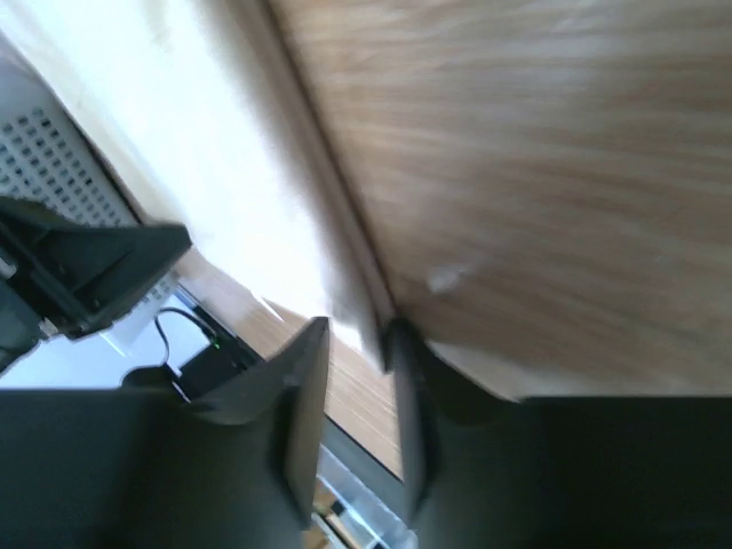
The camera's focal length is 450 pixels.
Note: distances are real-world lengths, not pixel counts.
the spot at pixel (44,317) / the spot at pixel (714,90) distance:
31.8 cm.
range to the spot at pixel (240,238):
18.7 cm.
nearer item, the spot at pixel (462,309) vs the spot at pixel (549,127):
The spot at pixel (549,127).
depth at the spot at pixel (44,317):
26.3 cm.
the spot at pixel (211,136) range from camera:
13.7 cm.
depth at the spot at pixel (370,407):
25.8 cm.
